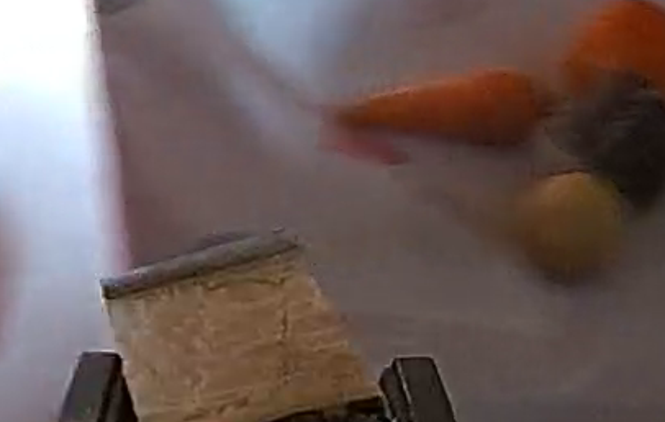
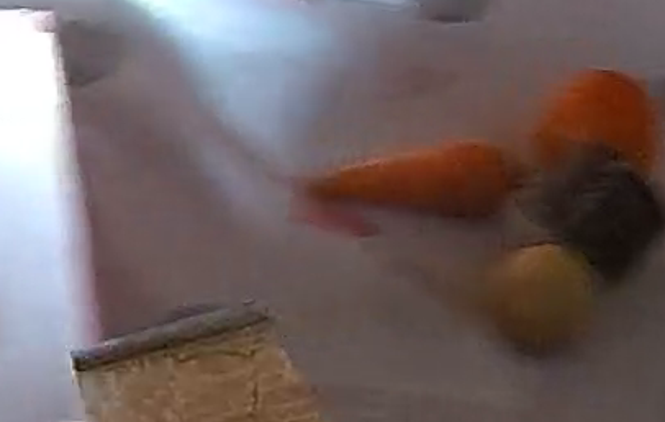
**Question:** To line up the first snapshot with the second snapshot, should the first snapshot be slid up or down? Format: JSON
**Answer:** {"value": "down"}

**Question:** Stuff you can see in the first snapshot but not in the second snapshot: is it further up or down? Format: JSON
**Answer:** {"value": "down"}

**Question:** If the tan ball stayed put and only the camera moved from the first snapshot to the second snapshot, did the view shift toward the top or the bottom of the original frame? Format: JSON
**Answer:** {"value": "the top"}

